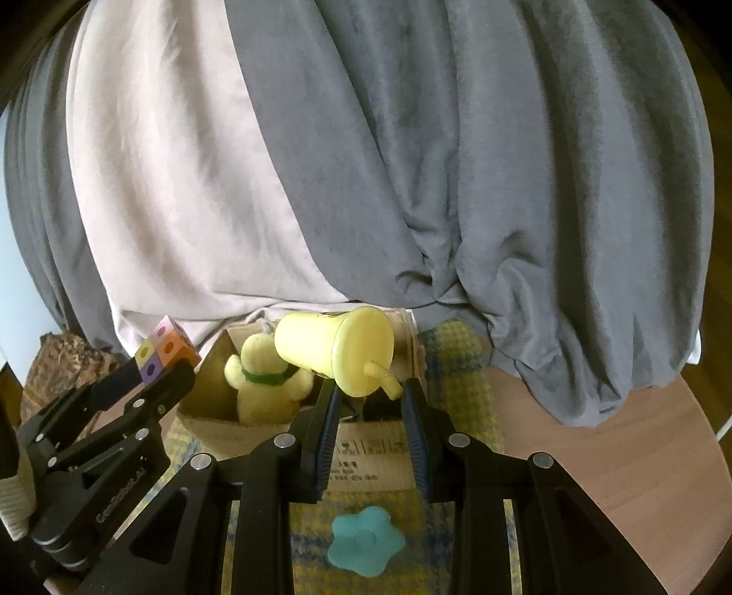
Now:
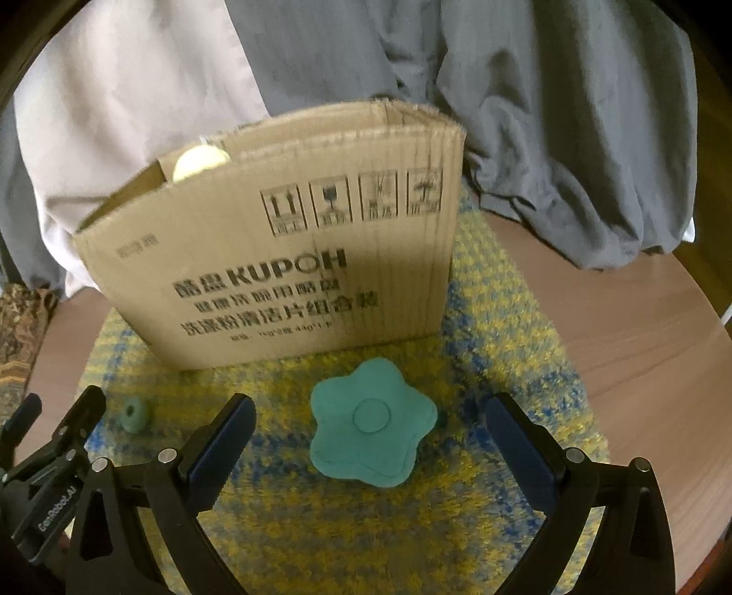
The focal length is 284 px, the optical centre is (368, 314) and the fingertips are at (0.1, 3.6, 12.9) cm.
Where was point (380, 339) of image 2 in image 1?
[382, 489]
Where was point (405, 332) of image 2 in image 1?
[398, 488]
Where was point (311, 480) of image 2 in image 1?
[326, 565]
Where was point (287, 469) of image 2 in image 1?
[313, 557]
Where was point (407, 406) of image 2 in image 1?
[387, 537]
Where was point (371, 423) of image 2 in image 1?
[364, 543]
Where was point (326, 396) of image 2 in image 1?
[341, 525]
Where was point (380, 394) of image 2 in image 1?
[372, 528]
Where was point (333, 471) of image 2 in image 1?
[338, 563]
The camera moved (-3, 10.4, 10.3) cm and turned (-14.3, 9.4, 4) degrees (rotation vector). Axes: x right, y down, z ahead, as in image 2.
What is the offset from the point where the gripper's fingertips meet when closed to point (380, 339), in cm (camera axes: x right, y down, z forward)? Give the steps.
Same point in image 1: (382, 489)
Lens distortion: too large to triangulate
Depth ≈ 20.3 cm
Right of the camera = (x - centre x) * depth / focal length = (380 - 368) * 20.3 / 284 = 0.9 cm
Down from the camera = (y - centre y) * depth / focal length = (339 - 314) * 20.3 / 284 = 1.8 cm
From the fingertips = (right, down, depth) - fingertips = (0.9, 1.8, 20.3) - (0.1, 3.6, 12.9) = (0.8, -1.8, 7.4) cm
If I closed now, would that point be between the fingertips? no
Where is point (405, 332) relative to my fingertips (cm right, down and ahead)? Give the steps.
Same point in image 1: (398, 488)
Lens distortion: too large to triangulate
Depth ≈ 20.2 cm
Right of the camera = (x - centre x) * depth / focal length = (405 - 368) * 20.2 / 284 = 2.6 cm
Down from the camera = (y - centre y) * depth / focal length = (332 - 314) * 20.2 / 284 = 1.3 cm
From the fingertips = (right, down, depth) - fingertips = (2.6, 1.3, 20.2) - (0.1, 3.6, 12.9) = (2.5, -2.3, 7.3) cm
If I closed now, would that point be between the fingertips? no
